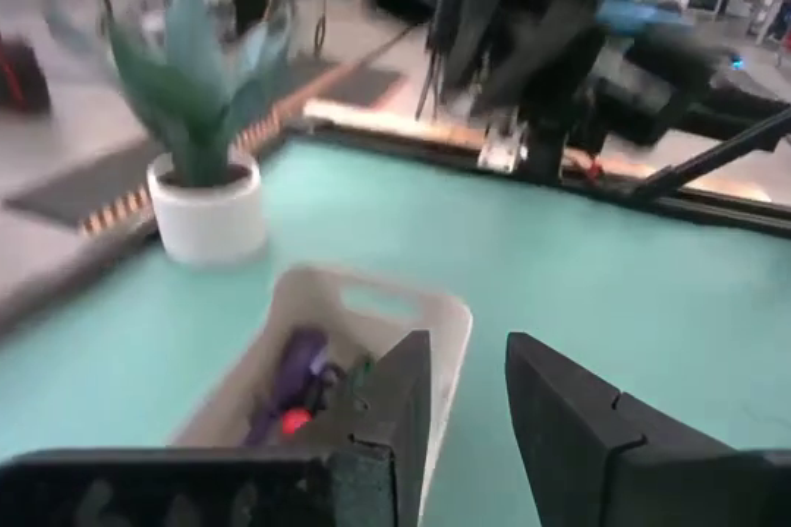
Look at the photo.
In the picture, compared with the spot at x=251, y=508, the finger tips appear higher.
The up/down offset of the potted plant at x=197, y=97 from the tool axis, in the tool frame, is 5.5 cm up.
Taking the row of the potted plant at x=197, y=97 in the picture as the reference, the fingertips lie below it.
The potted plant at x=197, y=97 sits 39.2 cm from the gripper's fingertips.
